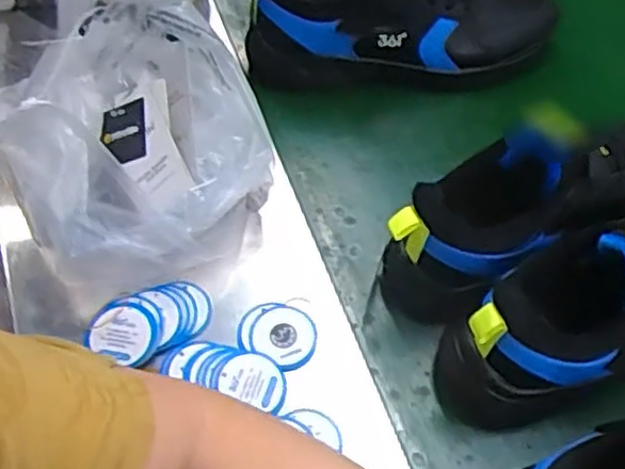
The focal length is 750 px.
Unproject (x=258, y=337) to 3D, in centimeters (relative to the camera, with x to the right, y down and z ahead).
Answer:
(-3.9, 7.4, 53.4)

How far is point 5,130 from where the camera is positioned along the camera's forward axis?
1.721 ft

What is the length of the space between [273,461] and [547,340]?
0.194 metres

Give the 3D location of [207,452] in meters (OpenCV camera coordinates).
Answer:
(-0.052, 0.108, 0.366)

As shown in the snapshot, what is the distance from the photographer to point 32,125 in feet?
1.692

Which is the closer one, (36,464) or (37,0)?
(36,464)

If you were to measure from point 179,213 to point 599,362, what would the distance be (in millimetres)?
299

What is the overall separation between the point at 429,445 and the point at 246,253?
0.211 meters

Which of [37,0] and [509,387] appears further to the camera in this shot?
[37,0]

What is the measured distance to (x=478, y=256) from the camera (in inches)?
20.66

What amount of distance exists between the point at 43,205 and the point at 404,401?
294 millimetres

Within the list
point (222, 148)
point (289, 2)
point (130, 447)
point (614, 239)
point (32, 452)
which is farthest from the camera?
point (289, 2)

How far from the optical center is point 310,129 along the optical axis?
0.696 meters

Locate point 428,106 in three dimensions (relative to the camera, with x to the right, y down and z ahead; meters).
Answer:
(0.105, -0.117, 0.692)

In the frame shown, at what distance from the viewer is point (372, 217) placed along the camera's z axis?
0.623m

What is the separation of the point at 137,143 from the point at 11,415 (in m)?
0.331

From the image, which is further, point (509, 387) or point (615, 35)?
point (615, 35)

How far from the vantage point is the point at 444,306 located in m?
0.560

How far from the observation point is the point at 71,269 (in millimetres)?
523

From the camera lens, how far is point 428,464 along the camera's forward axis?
51.8cm

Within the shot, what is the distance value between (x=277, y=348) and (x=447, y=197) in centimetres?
16.0

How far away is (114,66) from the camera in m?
0.587

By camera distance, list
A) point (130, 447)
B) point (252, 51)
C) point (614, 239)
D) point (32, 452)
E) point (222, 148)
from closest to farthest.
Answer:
point (32, 452) < point (130, 447) < point (614, 239) < point (222, 148) < point (252, 51)
